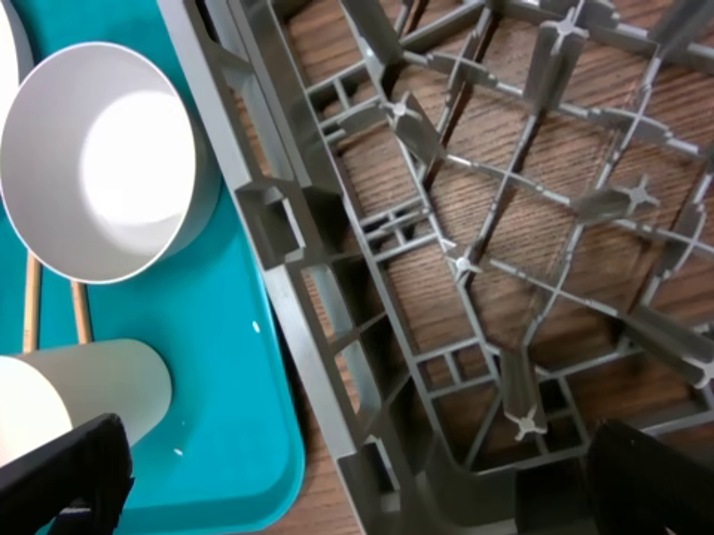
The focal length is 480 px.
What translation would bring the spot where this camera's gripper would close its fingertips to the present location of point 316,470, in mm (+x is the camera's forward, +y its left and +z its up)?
(175, 22, -79)

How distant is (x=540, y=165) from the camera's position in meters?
0.226

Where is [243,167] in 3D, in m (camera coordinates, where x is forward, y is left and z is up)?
(0.160, 0.038, 0.033)

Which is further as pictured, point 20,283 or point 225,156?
point 20,283

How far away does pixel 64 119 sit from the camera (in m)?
0.269

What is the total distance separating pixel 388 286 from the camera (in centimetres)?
24.6

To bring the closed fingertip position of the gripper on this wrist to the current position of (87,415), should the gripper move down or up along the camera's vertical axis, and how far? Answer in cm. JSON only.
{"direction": "down", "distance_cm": 3.3}

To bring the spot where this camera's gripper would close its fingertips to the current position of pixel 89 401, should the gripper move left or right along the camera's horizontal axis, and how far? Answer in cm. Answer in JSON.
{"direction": "left", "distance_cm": 12.3}

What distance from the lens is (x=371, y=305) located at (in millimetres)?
248

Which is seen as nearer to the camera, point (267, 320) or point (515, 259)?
point (515, 259)

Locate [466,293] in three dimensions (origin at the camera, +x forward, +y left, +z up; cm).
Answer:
(23.6, -5.3, -1.3)

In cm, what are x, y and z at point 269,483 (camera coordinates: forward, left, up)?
(28.0, 5.0, -12.6)

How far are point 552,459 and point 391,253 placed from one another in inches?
4.80

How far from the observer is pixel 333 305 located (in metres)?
0.192

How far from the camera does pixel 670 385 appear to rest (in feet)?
0.718

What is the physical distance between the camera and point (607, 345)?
0.737 ft

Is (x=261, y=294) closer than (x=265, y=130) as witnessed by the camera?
No

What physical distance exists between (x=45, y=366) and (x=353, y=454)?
151 mm

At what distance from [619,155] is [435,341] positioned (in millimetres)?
120

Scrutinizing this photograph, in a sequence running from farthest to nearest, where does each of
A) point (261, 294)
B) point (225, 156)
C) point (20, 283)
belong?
1. point (20, 283)
2. point (261, 294)
3. point (225, 156)

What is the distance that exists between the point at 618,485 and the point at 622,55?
0.197m

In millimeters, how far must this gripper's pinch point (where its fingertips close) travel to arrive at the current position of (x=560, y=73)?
143

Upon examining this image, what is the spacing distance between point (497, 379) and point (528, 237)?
7.0 cm

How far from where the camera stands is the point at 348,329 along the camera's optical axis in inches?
7.51

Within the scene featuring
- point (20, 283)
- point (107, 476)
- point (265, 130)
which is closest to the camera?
point (107, 476)

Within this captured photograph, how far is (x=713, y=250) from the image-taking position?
0.608 feet

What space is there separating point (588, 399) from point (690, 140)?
0.125 m
